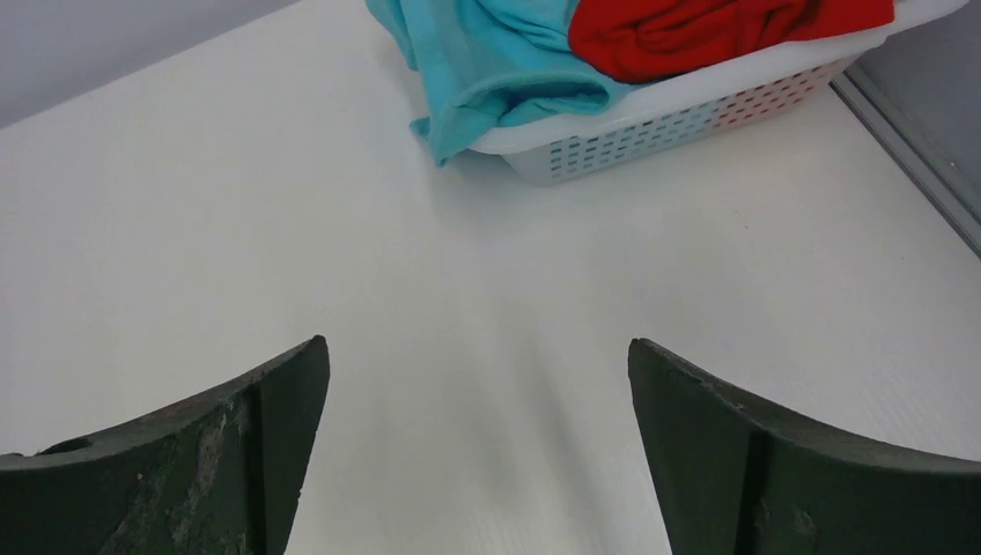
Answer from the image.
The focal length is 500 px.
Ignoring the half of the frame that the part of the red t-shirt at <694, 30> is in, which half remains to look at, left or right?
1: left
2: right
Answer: 1
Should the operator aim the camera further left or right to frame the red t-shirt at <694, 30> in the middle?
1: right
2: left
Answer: 1
